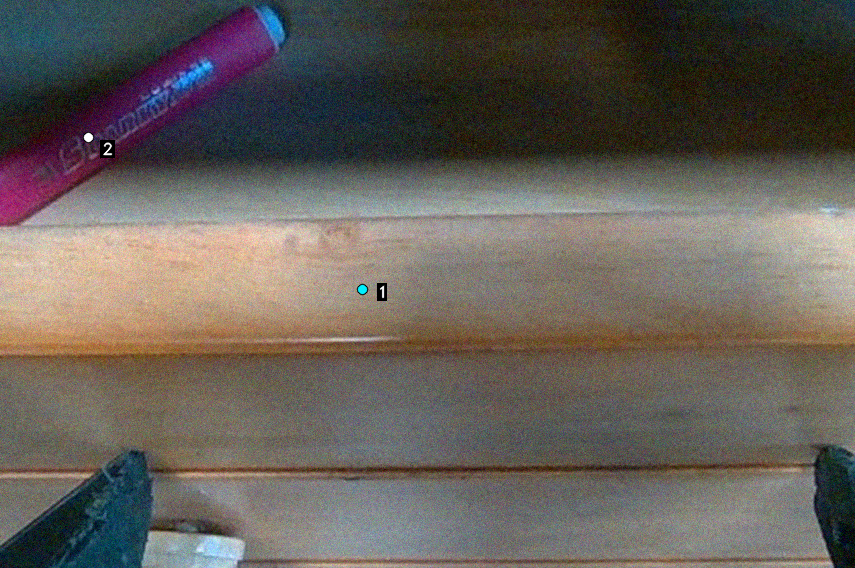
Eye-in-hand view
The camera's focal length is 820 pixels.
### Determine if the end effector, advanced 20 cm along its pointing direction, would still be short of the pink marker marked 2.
no

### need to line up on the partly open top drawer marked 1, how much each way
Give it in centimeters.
left by 1.1 cm, up by 3.2 cm

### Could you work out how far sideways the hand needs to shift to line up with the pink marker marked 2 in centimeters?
left by 9.2 cm

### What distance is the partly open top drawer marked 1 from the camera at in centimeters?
roughly 7.5 cm

